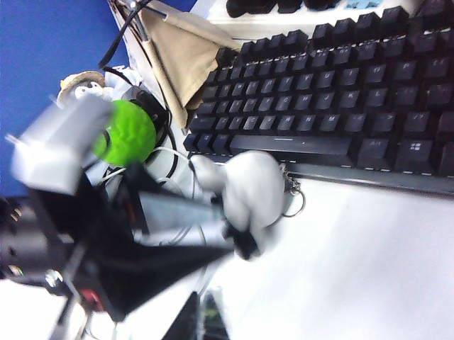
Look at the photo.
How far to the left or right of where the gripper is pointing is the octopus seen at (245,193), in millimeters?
right by 16
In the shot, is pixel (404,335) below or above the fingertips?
below
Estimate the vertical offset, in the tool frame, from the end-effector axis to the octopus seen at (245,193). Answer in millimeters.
down by 55
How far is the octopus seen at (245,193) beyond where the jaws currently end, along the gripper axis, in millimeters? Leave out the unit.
127
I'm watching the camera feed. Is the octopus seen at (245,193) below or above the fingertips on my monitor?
above
